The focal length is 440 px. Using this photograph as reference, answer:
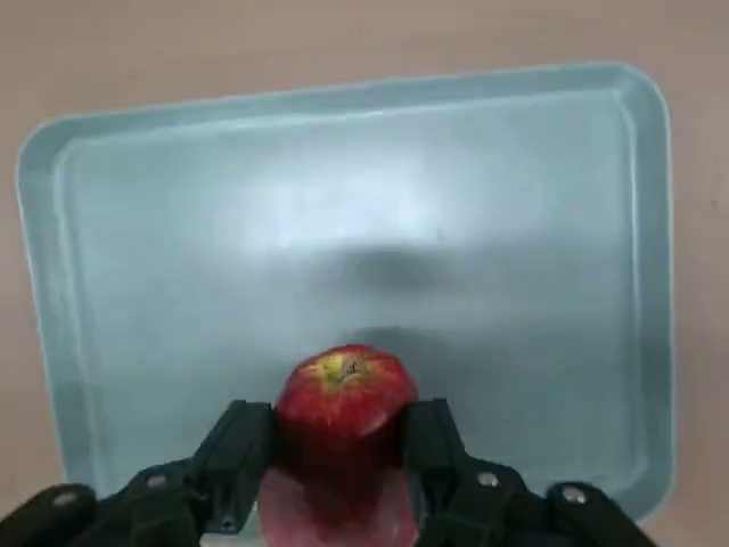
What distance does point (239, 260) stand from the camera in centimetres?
25.6

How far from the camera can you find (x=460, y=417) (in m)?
0.26

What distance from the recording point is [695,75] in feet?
0.77

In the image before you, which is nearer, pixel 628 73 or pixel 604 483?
pixel 628 73

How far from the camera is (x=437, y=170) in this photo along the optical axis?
245 millimetres

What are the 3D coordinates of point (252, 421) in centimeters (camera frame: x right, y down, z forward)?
(-3.3, 4.1, 12.5)

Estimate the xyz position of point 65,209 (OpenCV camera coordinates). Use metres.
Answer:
(-0.179, -0.041, 0.258)

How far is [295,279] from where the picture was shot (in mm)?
255

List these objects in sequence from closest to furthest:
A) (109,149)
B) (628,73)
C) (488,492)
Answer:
(488,492) → (628,73) → (109,149)

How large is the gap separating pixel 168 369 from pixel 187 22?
7.89 inches

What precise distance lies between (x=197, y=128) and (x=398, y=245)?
5.21 inches

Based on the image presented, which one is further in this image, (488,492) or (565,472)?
(565,472)

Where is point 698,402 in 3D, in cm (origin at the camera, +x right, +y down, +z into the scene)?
(18.9, 7.1, 24.9)

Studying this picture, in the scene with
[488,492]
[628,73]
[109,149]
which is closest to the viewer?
[488,492]

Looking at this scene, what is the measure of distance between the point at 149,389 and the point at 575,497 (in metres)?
0.25

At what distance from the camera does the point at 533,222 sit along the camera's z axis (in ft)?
0.80

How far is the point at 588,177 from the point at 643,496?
187mm

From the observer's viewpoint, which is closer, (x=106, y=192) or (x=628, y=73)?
(x=628, y=73)

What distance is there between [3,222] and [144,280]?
0.301ft

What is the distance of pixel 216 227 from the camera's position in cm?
25.4

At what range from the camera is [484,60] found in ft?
0.78

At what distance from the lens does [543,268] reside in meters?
0.25

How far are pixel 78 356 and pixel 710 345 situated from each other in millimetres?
370
